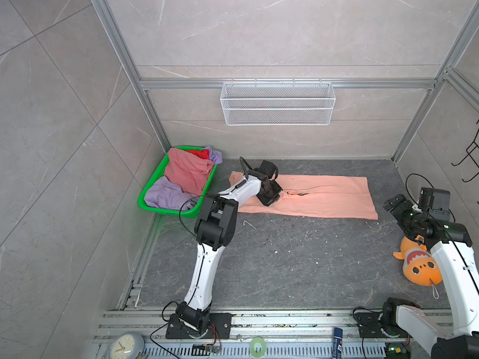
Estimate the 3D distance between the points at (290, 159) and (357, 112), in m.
0.392
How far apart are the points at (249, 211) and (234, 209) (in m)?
0.414
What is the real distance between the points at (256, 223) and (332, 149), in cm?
56.4
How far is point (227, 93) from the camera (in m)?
0.943
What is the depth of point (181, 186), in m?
1.052
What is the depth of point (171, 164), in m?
1.087
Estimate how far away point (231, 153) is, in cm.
124.1
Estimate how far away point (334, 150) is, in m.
1.232
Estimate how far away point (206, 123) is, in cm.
109.1
